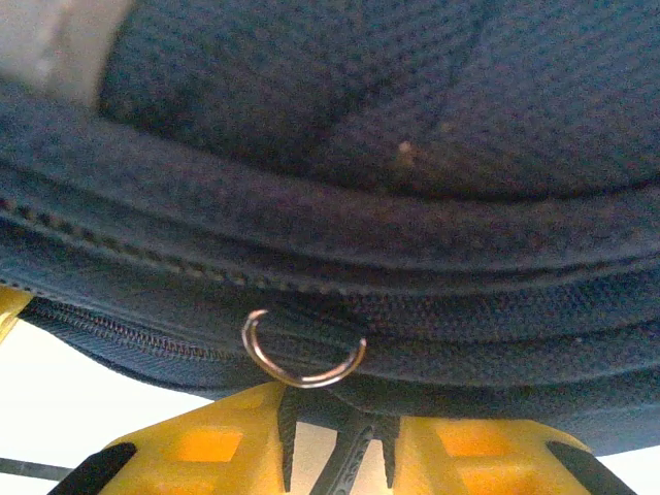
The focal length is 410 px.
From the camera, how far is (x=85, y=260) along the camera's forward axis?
63mm

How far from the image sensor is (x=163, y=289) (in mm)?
64

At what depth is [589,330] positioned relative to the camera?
2.41 inches

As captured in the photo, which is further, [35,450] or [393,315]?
[35,450]

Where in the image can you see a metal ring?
(301,354)

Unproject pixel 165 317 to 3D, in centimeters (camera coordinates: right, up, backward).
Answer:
(-2.6, -1.0, -6.5)

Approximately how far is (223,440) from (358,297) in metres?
0.035

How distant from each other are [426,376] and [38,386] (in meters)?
0.104

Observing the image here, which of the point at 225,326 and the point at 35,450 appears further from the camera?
the point at 35,450

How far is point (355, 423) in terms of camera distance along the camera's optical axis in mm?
95

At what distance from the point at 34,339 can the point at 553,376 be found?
0.405 ft

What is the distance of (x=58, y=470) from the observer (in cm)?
10.6

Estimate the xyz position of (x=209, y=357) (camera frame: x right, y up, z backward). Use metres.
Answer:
(-0.025, -0.022, -0.084)

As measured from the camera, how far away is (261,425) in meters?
0.069

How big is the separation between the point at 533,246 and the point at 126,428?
0.351 feet

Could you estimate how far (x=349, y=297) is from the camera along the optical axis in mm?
62

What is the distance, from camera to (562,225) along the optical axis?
51mm

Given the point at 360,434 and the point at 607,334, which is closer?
the point at 607,334
